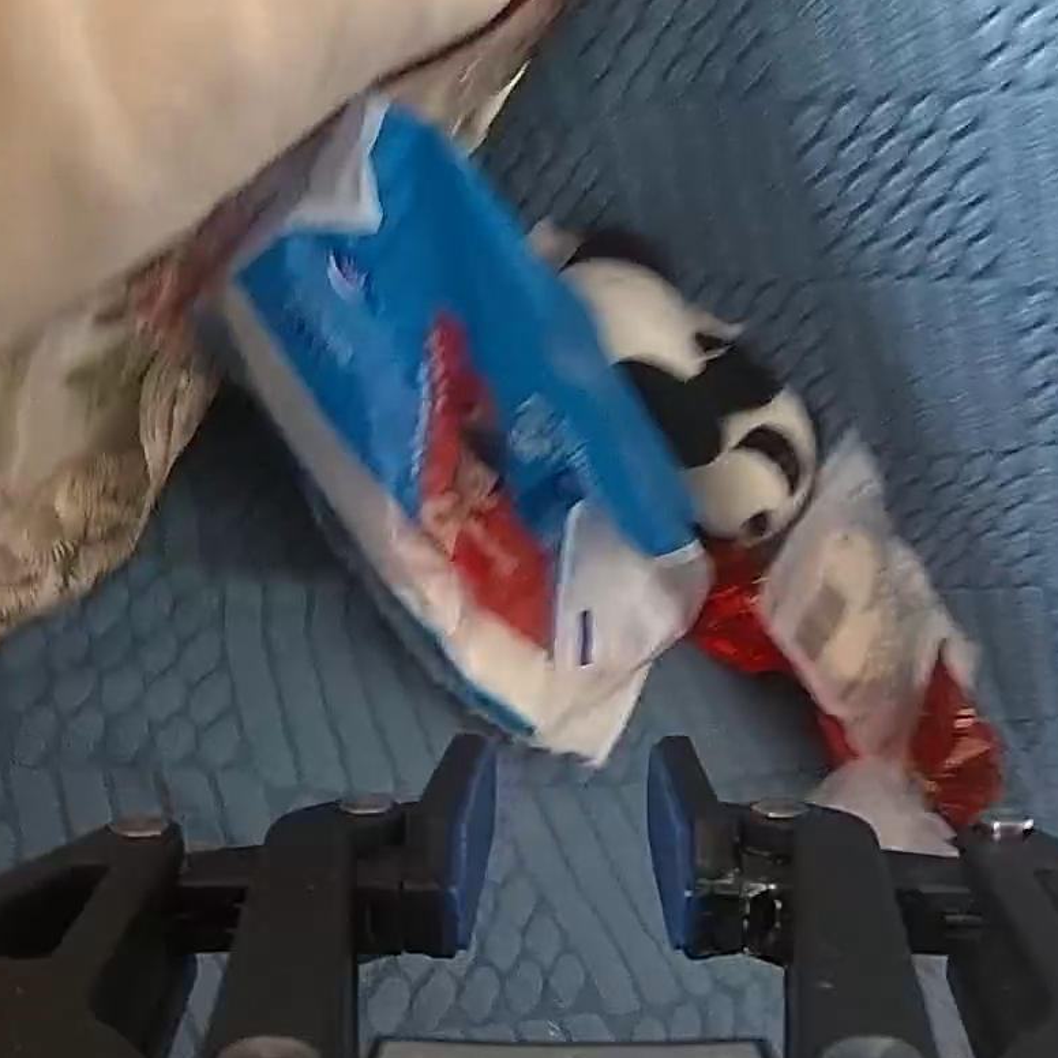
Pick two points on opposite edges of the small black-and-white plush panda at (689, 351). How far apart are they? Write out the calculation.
Physical size ≈ 10.5 cm
Endpoints: (626, 233), (785, 528)
Size in the image = sqrt((785 - 626)^2 + (528 - 233)^2) = 335 px
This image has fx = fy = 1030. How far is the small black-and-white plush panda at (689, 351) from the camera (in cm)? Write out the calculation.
Distance = focal length * physical size / size in the image = 1030 * 10.5 / 335 = 32.3 cm
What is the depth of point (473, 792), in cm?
11.6
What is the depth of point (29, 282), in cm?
13.8
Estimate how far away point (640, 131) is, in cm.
29.7
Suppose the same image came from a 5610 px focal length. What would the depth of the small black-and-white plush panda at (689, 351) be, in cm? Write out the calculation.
Distance = focal length * physical size / size in the image = 5610 * 10.5 / 335 = 175.8 cm
